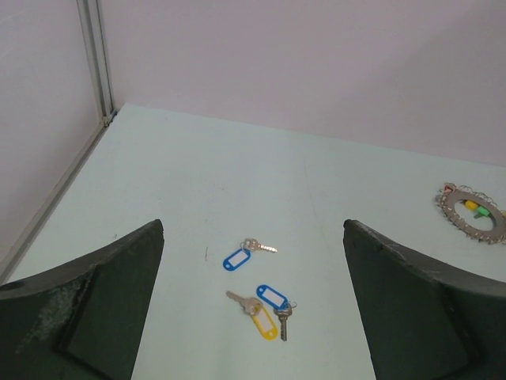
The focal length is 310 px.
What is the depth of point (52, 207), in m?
0.50
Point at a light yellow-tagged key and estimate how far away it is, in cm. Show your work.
Location: (266, 324)
Opposite edges: (258, 313), (273, 338)
Size in pixels = √((273 − 258)² + (338 − 313)²) = 29 px
Physical size ≈ 3.7 cm
Depth = focal length × physical size ÷ size in pixels = 310 × 3.7 ÷ 29 = 39.6 cm
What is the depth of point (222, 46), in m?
0.63
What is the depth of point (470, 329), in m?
0.06
